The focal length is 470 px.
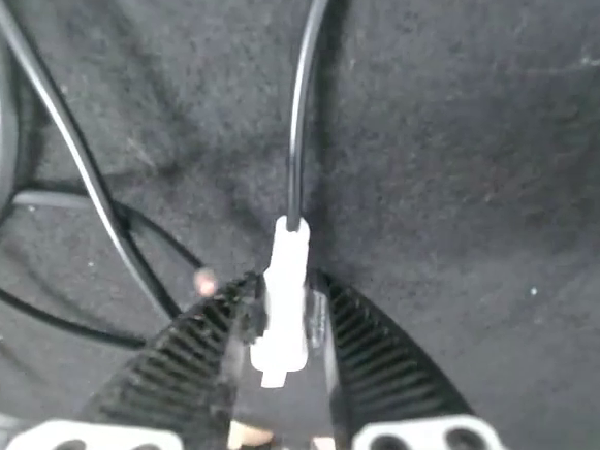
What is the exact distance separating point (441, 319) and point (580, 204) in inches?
1.91

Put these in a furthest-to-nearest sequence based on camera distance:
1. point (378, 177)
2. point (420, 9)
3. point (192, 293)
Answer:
point (192, 293) > point (378, 177) > point (420, 9)

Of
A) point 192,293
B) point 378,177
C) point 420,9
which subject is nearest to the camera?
point 420,9

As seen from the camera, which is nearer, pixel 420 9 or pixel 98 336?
pixel 420 9

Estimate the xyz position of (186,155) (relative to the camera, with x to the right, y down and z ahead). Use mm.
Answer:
(-26, -16, 108)

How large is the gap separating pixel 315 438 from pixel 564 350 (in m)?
0.102

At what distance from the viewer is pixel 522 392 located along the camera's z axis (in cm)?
15.3

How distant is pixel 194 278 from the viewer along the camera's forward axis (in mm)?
135

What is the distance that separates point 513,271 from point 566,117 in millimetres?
43

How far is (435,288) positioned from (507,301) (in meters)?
0.020

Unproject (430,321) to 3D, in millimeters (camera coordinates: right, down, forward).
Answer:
(38, 28, 136)

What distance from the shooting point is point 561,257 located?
11.5cm

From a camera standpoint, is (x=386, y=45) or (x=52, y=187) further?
(x=52, y=187)

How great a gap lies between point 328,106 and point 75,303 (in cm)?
10.7

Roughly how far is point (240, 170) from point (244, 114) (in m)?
0.015

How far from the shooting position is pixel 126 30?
9.2 centimetres

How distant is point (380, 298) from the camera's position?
0.434ft

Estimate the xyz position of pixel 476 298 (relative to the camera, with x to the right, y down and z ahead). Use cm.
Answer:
(4.8, 2.0, 12.8)

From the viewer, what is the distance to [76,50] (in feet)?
0.312

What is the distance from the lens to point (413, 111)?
95 mm

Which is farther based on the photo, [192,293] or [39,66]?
[192,293]

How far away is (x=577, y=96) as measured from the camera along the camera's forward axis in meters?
0.090

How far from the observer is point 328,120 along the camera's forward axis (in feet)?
0.324
